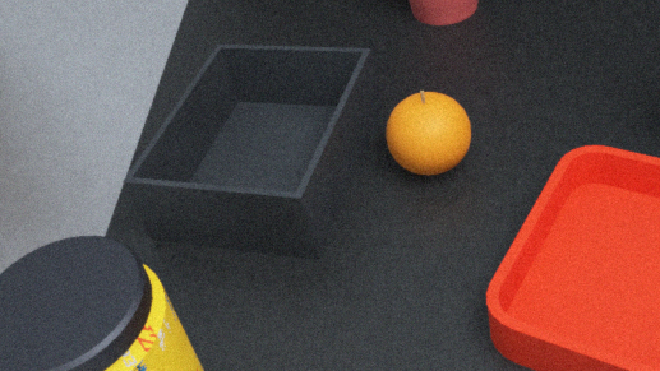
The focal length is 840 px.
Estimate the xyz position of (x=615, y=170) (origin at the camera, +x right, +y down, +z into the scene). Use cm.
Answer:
(18.9, -1.0, 54.9)

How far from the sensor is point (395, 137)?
0.582 meters

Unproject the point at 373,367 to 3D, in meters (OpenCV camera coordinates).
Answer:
(0.026, 0.107, 0.498)

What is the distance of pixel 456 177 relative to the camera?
1.968ft

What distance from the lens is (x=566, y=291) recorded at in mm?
507

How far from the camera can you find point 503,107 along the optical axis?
2.120 ft

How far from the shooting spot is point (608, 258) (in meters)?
0.519

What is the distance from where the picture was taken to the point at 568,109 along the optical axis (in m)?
0.630

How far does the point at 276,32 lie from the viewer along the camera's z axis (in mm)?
789

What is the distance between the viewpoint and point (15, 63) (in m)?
2.631

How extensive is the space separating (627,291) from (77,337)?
316 millimetres

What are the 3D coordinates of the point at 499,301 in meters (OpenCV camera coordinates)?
(0.098, 0.067, 0.486)

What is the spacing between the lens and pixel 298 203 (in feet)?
1.748
